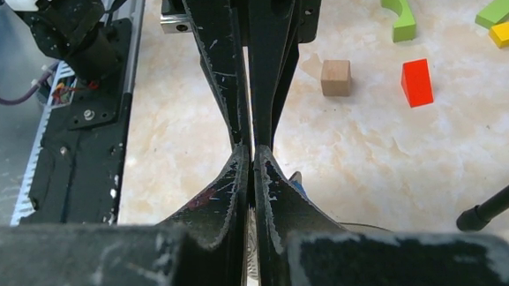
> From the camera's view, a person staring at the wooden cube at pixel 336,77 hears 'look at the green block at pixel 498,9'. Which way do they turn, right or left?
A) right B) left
A)
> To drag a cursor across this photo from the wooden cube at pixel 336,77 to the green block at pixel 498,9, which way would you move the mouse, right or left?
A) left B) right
B)
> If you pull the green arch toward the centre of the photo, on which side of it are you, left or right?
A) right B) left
B)
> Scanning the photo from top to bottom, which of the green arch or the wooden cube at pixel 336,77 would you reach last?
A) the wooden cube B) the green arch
A)
